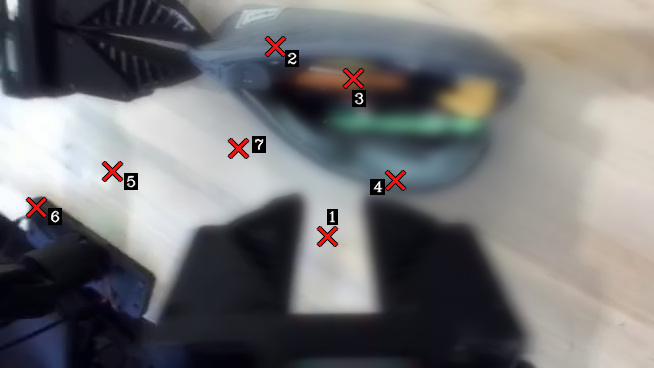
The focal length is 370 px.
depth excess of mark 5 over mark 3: 17.0 centimeters.
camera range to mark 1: 35.1 centimeters.
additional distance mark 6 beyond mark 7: 11.4 centimeters.
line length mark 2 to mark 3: 6.2 centimeters.
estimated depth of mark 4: 23.4 centimeters.
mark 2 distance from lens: 22.0 centimeters.
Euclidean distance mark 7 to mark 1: 12.0 centimeters.
